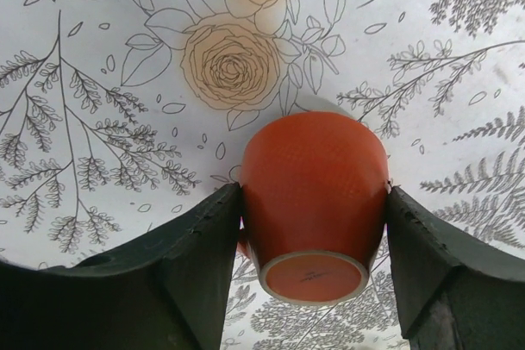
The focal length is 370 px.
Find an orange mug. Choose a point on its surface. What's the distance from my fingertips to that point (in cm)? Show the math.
Where the fingertips would meet: at (311, 193), depth ≈ 14.9 cm
Orange mug: at (312, 187), depth ≈ 12.5 cm
Forward = object depth − fingertip depth = 12.5 − 14.9 = -2.4 cm
Right of the fingertips ≈ 0.1 cm
Down from the fingertips ≈ -0.5 cm
Straight-line distance = √(forward² + right² + down²) = √((-2.4)² + 0.1² + (-0.5)²) = 2.5 cm
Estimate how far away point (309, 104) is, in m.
0.161
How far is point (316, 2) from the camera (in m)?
0.140
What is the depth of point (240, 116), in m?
0.160
